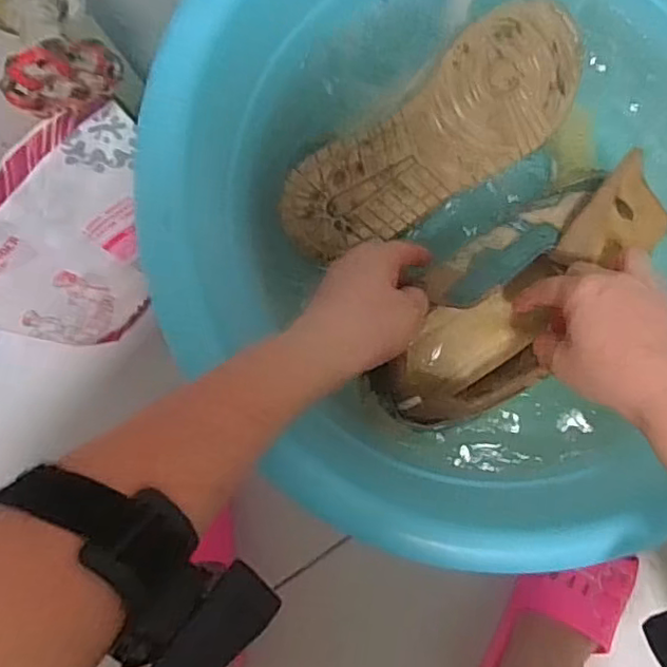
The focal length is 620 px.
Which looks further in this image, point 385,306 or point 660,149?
point 660,149

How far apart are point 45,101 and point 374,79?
9.25 inches

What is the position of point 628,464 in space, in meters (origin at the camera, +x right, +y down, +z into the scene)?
(0.207, 0.092, 0.403)

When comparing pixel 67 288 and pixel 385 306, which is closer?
pixel 385 306

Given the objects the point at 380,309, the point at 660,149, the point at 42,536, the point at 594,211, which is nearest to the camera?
the point at 42,536

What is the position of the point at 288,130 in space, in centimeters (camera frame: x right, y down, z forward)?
(-2.8, -14.7, 46.1)

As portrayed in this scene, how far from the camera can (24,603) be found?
0.23 m

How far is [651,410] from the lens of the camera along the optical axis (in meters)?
0.30

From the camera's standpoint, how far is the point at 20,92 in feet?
1.00

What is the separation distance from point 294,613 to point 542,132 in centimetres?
48.3

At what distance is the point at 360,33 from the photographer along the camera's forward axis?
1.500 feet

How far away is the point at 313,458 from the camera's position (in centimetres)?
39.5

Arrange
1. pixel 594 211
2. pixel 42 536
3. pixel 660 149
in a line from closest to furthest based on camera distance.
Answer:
pixel 42 536, pixel 594 211, pixel 660 149

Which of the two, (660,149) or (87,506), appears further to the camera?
(660,149)

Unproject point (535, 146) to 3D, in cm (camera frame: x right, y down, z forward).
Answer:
(15.5, -14.3, 44.9)

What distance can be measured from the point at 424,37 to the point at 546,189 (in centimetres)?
14.6

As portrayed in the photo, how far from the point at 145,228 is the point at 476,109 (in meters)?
0.24

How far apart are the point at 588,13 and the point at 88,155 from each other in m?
0.37

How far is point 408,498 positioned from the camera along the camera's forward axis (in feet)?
1.29

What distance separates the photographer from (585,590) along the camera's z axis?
19.03 inches

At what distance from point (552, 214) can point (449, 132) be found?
0.319 feet

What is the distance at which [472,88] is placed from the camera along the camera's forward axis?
0.44m

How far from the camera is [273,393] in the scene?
1.002 feet
